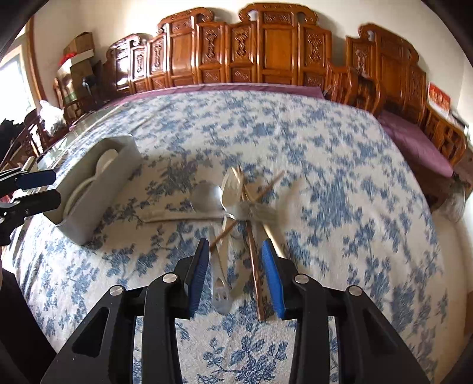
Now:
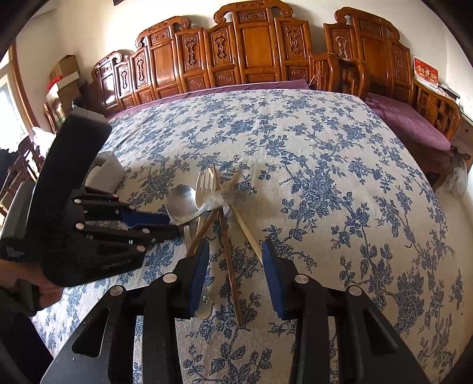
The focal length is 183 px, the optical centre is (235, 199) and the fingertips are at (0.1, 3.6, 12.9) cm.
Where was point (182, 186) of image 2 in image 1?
[207, 183]
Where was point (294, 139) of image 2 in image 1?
[313, 150]
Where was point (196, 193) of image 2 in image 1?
[222, 192]
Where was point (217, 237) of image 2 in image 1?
[242, 237]
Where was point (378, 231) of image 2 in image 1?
[381, 246]
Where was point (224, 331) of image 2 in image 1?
[246, 325]
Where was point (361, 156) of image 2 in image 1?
[371, 175]
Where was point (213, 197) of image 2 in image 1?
[239, 198]
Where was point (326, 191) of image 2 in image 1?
[340, 204]
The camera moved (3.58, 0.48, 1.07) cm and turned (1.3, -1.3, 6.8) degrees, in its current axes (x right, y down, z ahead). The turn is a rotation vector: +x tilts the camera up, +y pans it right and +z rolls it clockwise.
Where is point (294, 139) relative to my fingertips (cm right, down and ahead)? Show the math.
In image 1: (313, 150)
Lens distortion: too large to triangulate
Depth ≈ 28.8 cm
Right of the camera ≈ 10.1 cm
Down from the camera ≈ -10.3 cm
Offset = (right, down, depth) − fingertips = (10.1, -10.3, 28.8) − (0.1, 3.6, 12.9) = (10.0, -13.9, 15.9) cm
Between the fingers? no
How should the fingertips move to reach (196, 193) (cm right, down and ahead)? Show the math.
In image 1: (222, 192)
Lens distortion: small
Corrected for the turn = (222, 192) rotated by (-1.3, 1.3, -6.8) degrees = (226, 197)
Shift in x = 226 − 196 = 30 px
Pixels from centre = 226 − 235 = -9 px
Depth = (focal length × move right − pixels from centre × move ahead) / shift = (183 × 3.58 − (-9) × 1.07) / 30 = (655.14 − (-9.63)) / 30 = 664.77 / 30 = 22.2 cm
Right of the camera ≈ -4.9 cm
Down from the camera ≈ -0.7 cm
Offset = (right, down, depth) − fingertips = (-4.9, -0.7, 22.2) − (0.1, 3.6, 12.9) = (-5.0, -4.3, 9.3) cm
Between the fingers? no
